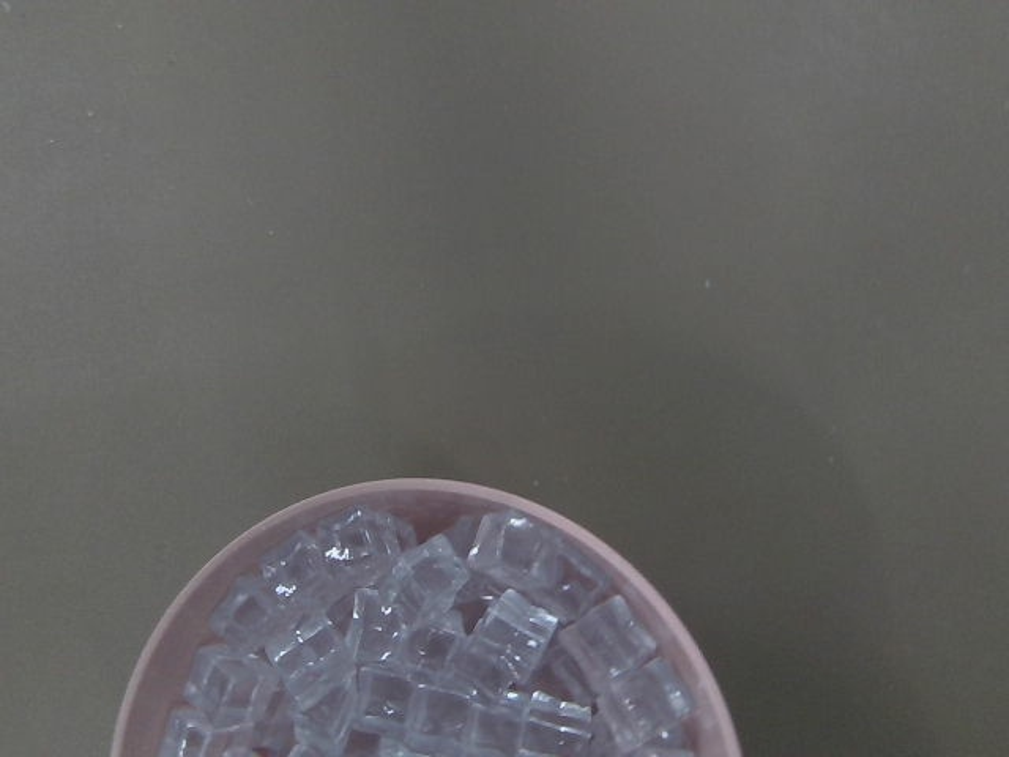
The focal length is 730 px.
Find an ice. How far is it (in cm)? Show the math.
Pixel: (607, 642)
Edge pixels: (586, 613), (626, 669)
Size in the image = sqrt((626 - 586)^2 + (669 - 613)^2) = 69 px
Real size ≈ 2.3 cm
Distance = focal length * real size / size in the image = 730 * 2.3 / 69 = 24.3 cm
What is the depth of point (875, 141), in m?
0.331
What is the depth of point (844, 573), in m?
0.309
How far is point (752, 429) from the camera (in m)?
0.321
